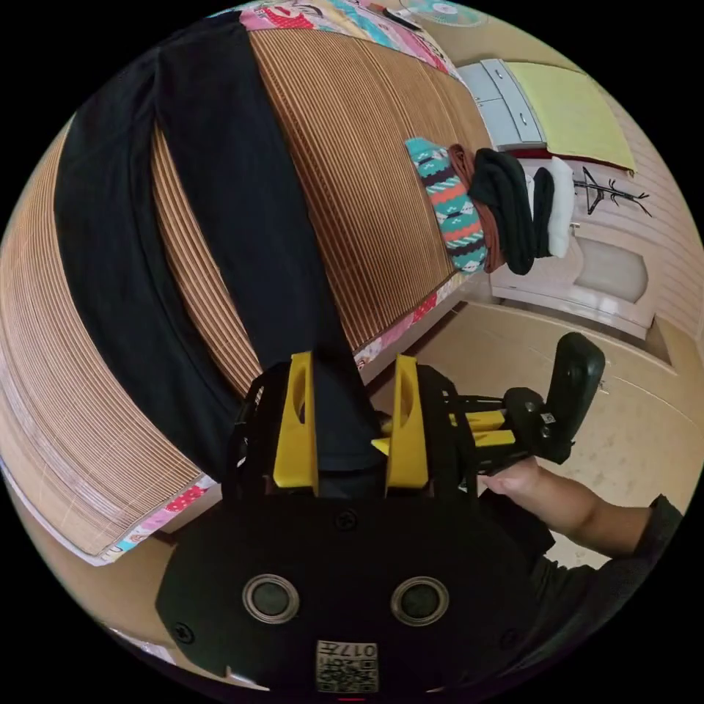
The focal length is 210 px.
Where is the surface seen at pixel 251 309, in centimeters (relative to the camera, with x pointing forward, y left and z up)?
(20.2, 11.3, 5.3)

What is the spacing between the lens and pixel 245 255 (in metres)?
0.177

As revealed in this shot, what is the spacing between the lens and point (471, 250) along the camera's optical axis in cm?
38.0

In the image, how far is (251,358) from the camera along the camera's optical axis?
0.259 meters

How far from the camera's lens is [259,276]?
0.186 metres

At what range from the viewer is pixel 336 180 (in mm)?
235

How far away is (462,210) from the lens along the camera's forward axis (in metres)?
0.323

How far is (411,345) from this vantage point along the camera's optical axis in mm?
1525

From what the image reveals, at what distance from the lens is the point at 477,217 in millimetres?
331

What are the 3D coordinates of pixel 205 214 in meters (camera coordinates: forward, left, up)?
(0.152, 0.161, 0.155)

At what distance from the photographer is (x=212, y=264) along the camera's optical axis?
0.193 m
